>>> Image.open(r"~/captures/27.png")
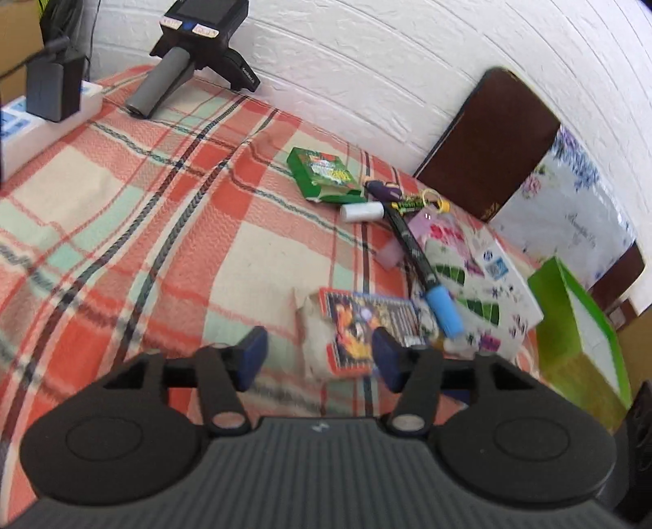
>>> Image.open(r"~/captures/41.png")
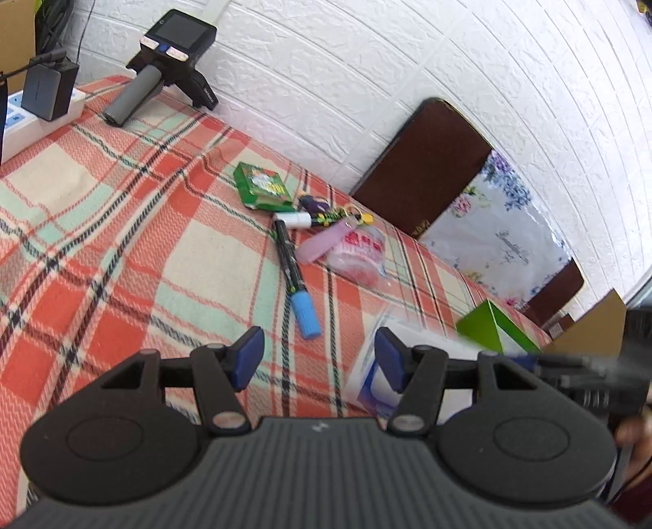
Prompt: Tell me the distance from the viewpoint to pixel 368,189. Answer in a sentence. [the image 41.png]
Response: Pixel 368,189 lies at roughly 54.0 cm from the camera.

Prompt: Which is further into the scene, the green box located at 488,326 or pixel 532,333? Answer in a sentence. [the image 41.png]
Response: Comparing how far the green box located at 488,326 and pixel 532,333 are from the camera, the farther is pixel 532,333.

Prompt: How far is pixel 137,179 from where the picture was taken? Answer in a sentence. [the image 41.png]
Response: The distance between the lens and pixel 137,179 is 25.5 cm.

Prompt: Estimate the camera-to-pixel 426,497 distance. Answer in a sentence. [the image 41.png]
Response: The camera sees pixel 426,497 at a depth of 3.8 cm.

